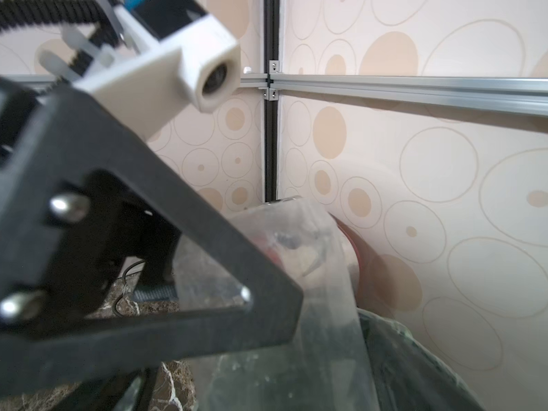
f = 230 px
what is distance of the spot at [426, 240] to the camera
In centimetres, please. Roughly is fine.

39 centimetres

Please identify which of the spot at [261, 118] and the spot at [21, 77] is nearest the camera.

The spot at [21, 77]

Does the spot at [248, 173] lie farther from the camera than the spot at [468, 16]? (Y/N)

Y

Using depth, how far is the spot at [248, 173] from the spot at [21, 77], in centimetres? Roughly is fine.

51 centimetres

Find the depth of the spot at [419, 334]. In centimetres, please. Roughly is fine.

43 centimetres

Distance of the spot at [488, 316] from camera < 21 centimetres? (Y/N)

N

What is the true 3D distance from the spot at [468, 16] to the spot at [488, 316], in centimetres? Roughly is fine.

37 centimetres

